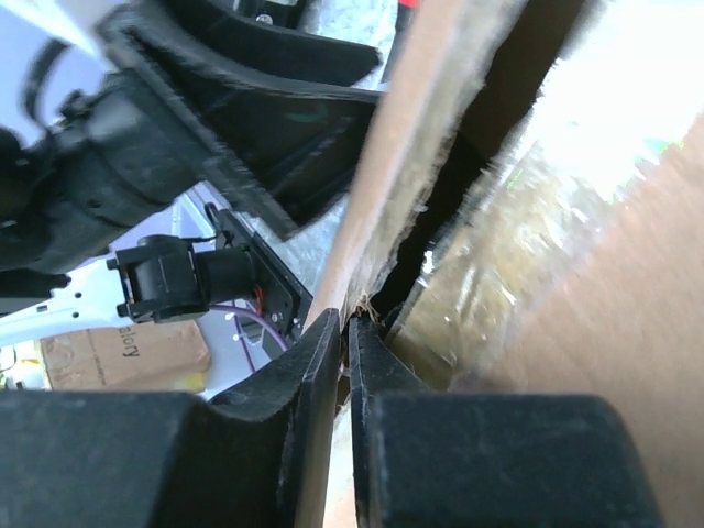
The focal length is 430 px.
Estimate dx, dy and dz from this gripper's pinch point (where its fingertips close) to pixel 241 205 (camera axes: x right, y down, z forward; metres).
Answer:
(-0.043, -0.041, 0.026)

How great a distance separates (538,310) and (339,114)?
11.5 centimetres

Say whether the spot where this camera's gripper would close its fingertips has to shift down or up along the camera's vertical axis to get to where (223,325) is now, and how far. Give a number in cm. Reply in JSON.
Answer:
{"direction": "down", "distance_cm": 7.6}

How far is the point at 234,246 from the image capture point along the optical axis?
0.514 meters

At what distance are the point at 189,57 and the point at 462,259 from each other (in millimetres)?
110

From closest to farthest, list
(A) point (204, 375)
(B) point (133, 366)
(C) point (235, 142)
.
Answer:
(C) point (235, 142) → (B) point (133, 366) → (A) point (204, 375)

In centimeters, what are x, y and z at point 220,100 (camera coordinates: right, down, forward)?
(-5.1, -5.9, 15.9)

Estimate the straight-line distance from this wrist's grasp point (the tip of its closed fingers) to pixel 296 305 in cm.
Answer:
31.9

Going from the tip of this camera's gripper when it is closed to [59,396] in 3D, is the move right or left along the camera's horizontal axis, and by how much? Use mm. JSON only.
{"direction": "left", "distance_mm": 19}

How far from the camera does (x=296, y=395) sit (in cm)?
7.7

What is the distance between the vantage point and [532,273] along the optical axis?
10.4 cm

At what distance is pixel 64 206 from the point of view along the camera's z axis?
0.637 ft

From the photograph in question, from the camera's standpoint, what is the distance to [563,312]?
102mm

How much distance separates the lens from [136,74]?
5.56 inches

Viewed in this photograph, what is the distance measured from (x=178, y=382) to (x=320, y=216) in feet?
1.964

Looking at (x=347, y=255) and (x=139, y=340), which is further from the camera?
(x=139, y=340)

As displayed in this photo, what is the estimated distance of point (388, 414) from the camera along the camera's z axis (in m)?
0.033

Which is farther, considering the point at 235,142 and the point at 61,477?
the point at 235,142

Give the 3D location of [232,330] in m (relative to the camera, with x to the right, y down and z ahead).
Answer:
(-0.181, 0.098, 0.614)

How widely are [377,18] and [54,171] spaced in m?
0.239

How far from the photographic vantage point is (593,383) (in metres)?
0.099

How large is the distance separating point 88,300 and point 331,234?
0.236 metres

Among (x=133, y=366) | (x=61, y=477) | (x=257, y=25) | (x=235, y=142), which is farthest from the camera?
(x=133, y=366)

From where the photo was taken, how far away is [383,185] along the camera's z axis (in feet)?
0.421

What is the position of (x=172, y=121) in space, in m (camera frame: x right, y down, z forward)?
(-0.066, -0.049, 0.151)
